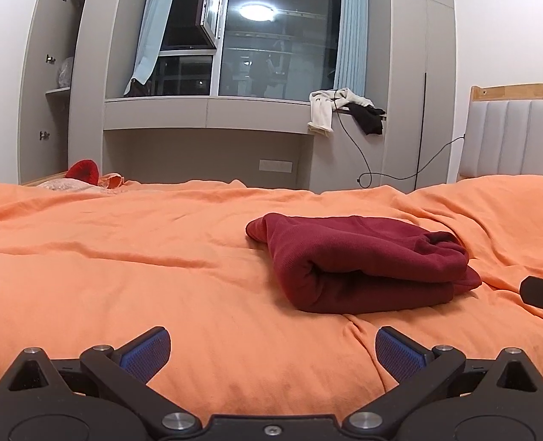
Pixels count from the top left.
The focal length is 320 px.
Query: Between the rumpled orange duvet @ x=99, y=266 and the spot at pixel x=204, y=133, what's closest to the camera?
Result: That would be the rumpled orange duvet @ x=99, y=266.
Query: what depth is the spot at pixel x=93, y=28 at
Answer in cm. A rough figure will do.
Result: Somewhere near 161 centimeters.
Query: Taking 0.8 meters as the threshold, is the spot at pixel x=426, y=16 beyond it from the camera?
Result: yes
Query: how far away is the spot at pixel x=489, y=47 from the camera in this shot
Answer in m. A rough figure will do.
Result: About 1.45 meters from the camera.
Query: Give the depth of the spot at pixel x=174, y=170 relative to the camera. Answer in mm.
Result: Approximately 2389 millimeters.
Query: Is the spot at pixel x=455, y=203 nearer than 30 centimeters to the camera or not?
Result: no
